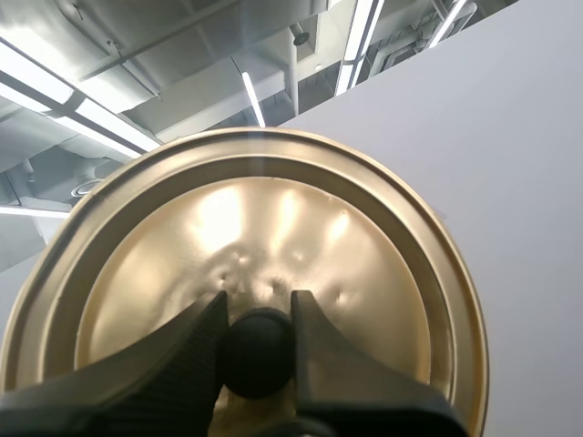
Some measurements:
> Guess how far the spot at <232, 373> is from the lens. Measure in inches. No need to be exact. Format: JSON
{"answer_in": 5}
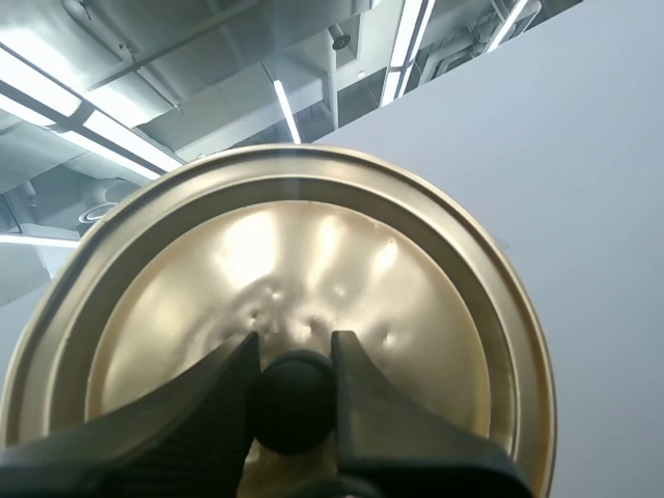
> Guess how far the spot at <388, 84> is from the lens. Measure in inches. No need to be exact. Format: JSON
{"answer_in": 127}
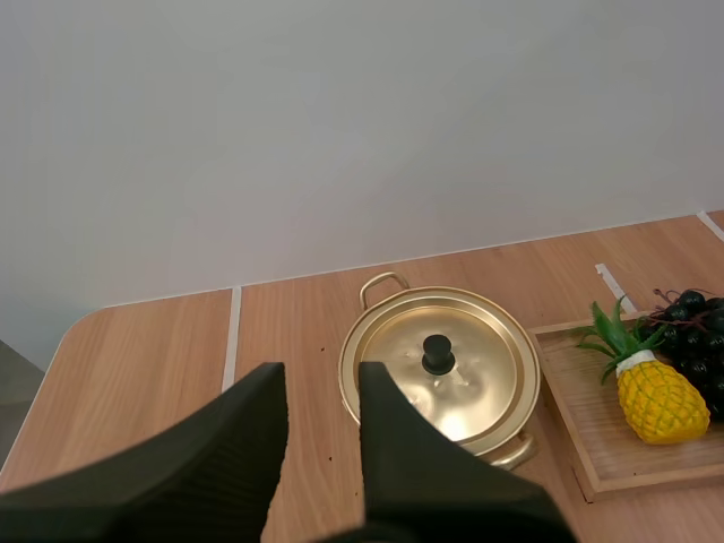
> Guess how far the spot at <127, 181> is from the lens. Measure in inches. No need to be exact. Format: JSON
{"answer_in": 17}
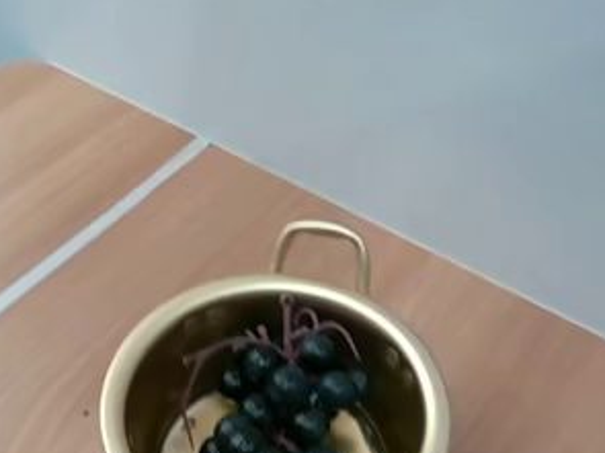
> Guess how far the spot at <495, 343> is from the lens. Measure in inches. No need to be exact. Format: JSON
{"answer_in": 19}
